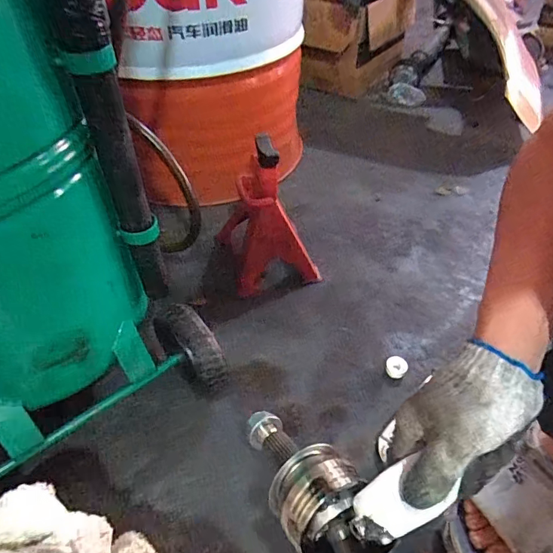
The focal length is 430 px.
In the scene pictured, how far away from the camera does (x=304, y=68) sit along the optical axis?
1319 mm

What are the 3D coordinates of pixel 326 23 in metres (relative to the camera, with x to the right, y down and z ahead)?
(0.154, -0.778, 1.328)

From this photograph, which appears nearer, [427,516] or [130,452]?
[427,516]

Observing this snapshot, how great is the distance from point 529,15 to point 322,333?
2201 millimetres

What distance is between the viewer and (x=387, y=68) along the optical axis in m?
1.58

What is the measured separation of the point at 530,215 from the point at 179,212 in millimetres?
823

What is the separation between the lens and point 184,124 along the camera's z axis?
0.92 metres

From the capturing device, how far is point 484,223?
3.262 ft

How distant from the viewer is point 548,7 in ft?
5.58

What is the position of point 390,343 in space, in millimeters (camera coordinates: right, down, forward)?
(204, 120, 776)

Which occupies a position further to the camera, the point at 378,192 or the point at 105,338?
the point at 378,192

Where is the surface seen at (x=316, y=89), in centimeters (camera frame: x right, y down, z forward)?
(13.1, -61.1, 141.8)

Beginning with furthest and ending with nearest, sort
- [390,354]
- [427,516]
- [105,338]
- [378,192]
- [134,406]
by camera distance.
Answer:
1. [378,192]
2. [390,354]
3. [134,406]
4. [105,338]
5. [427,516]

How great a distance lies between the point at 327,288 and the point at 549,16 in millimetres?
1605

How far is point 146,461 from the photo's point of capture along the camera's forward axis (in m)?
0.63

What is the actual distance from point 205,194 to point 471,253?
0.62m

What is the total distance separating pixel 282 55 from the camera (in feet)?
3.07

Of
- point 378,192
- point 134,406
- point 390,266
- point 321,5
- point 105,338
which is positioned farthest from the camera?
point 321,5

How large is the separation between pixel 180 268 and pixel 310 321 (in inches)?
12.85

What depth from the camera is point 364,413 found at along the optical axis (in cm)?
67.9

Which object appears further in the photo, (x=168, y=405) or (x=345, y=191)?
(x=345, y=191)

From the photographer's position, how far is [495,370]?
322 mm

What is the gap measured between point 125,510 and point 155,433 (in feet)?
0.36
